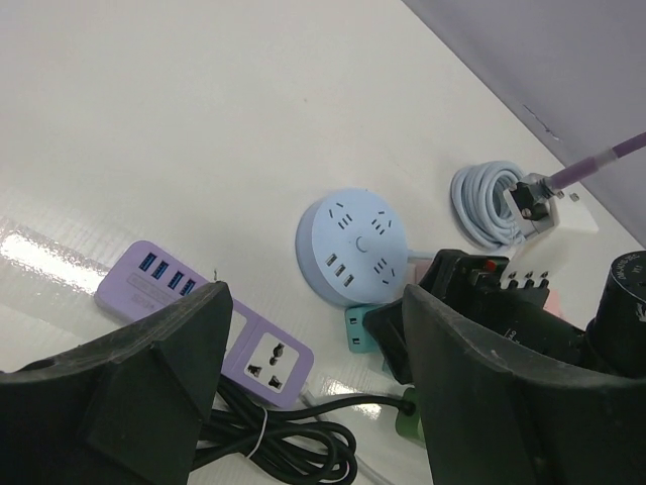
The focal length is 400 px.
How far apart sideways are the gripper tips and the teal plug at pixel <361, 343>, and in what direction? In m, please. Reply in plain English.
0.033 metres right to line up with the teal plug at pixel <361, 343>.
Going 0.04 metres along the direction the fingers point: short of the teal plug at pixel <361, 343> still? Answer yes or no.
yes
